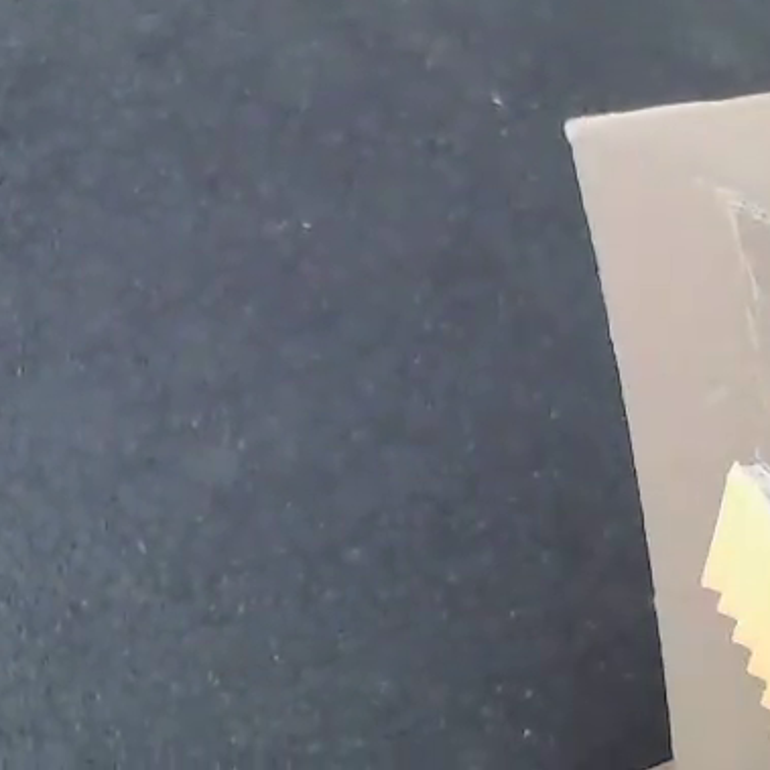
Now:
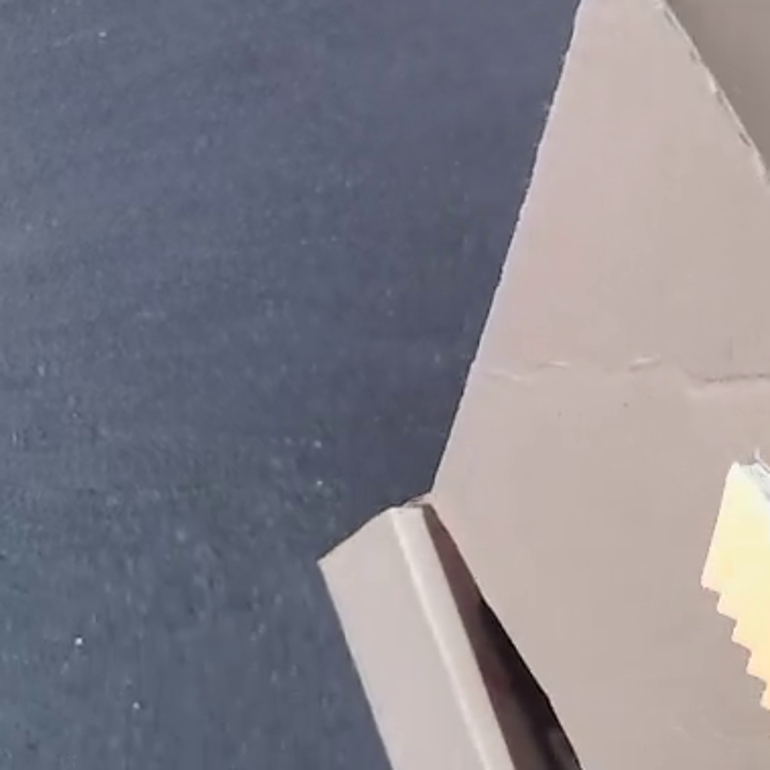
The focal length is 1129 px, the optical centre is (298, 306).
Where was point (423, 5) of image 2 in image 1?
hidden
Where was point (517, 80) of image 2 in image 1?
hidden
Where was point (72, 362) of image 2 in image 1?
[263, 599]
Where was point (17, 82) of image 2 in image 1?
[208, 275]
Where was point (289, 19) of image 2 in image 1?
[504, 219]
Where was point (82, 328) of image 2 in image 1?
[275, 562]
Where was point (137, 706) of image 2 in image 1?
out of view
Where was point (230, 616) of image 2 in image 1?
out of view
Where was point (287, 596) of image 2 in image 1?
out of view
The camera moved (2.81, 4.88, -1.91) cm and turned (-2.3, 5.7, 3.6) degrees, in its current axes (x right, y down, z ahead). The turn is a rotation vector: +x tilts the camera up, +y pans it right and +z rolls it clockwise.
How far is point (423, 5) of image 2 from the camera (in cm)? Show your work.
Match in image 1: hidden, so can't triangulate
Depth by eye ≈ 35.1 cm
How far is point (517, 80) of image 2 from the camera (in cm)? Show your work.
Match in image 1: hidden, so can't triangulate
Depth by eye ≈ 34.5 cm
